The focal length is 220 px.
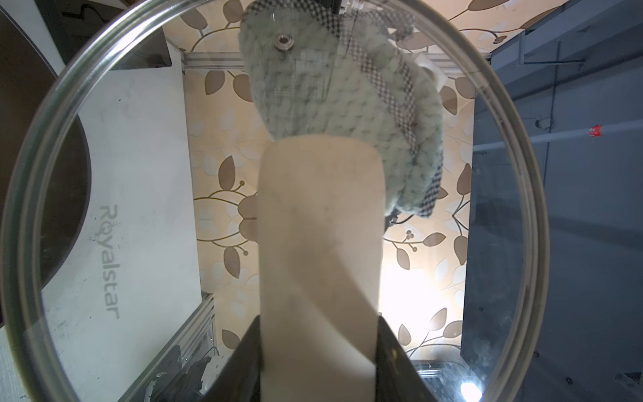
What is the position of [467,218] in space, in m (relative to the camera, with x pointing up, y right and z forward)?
(-0.063, 0.521, 0.797)

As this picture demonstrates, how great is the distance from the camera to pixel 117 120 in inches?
16.76

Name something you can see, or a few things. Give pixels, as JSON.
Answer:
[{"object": "grey-green cloth", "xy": [330, 97]}]

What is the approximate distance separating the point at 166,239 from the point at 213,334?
42.7 cm

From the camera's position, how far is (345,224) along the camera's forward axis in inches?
2.97

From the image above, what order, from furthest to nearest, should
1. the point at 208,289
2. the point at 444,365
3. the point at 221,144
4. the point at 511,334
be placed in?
the point at 444,365, the point at 208,289, the point at 221,144, the point at 511,334

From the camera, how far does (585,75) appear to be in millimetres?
1973

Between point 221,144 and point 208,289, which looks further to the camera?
point 208,289

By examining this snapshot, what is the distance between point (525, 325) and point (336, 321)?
0.431 ft

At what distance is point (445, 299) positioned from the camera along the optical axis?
83.2cm

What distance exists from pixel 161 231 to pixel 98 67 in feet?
1.766

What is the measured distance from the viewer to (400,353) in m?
0.073

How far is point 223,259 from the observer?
793mm

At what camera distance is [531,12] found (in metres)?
0.509

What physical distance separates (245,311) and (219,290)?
117mm

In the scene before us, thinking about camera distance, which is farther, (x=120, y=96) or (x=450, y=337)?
(x=450, y=337)

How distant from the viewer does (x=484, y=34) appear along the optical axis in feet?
1.935

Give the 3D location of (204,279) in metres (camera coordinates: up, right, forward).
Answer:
(-0.264, -0.414, 0.797)
